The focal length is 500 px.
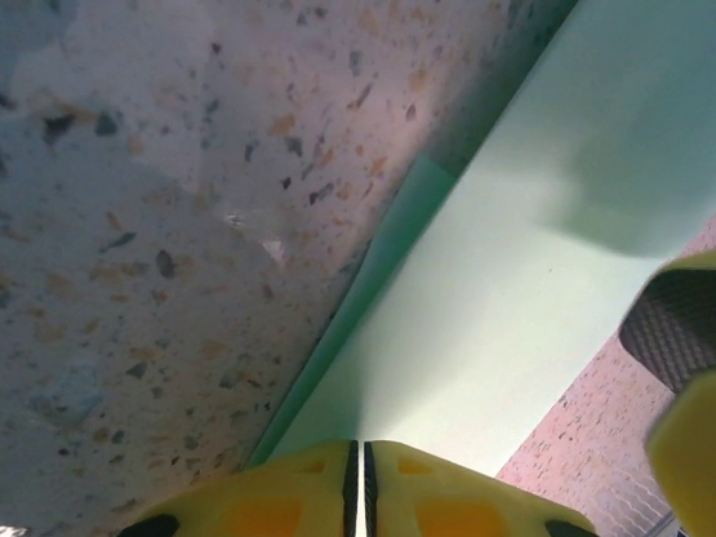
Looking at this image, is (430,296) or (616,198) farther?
(616,198)

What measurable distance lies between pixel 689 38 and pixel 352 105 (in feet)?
0.259

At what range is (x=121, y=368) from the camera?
2.44 inches

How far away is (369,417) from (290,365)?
0.024m

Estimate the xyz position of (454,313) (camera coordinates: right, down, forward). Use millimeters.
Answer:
(19, 9, 97)

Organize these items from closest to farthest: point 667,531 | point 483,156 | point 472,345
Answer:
1. point 483,156
2. point 472,345
3. point 667,531

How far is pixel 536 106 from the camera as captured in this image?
84 mm

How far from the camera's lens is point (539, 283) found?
0.363ft

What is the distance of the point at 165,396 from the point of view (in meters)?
0.068

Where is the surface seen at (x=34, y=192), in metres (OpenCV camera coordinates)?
(-0.031, -0.007, 0.048)

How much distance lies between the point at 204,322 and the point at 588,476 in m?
0.233

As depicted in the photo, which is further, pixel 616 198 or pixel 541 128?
pixel 616 198

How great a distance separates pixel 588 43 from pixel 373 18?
4.4cm

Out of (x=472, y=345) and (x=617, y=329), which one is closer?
(x=472, y=345)

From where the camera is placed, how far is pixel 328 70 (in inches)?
2.42

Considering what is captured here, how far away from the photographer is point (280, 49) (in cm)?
5.7

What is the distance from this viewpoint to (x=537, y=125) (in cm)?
8.7

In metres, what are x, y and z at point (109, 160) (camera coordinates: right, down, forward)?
(-0.025, -0.011, 0.051)

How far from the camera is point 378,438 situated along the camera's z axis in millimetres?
101

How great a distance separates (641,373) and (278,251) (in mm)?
198

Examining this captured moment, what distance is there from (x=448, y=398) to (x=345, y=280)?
4.7 centimetres

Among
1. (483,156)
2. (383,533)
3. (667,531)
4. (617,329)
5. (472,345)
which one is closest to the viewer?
(383,533)

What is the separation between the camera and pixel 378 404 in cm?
9.6
